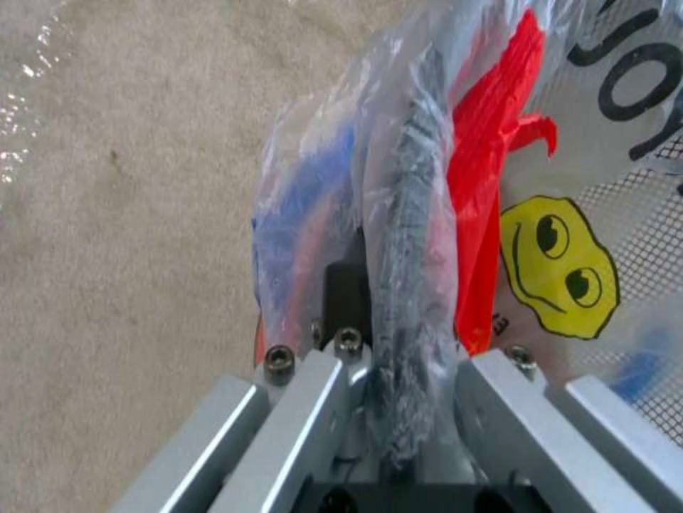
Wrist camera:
Question: is the surface at [620, 219] behind the surface at [205, 76] depth-wise
Yes or no?
Answer: No

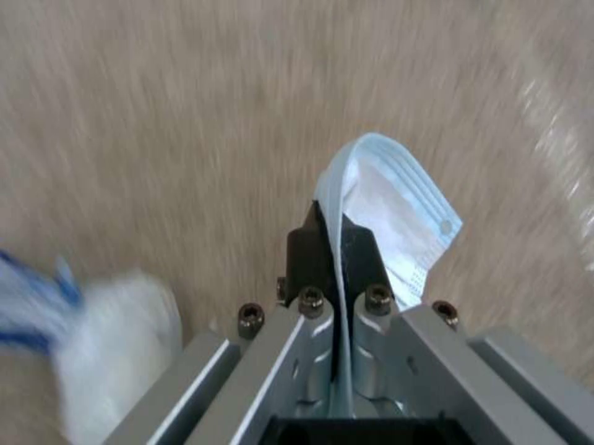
Question: is the surface at [23, 274] behind the surface at [481, 246] depth-wise
Yes or no?
Answer: No

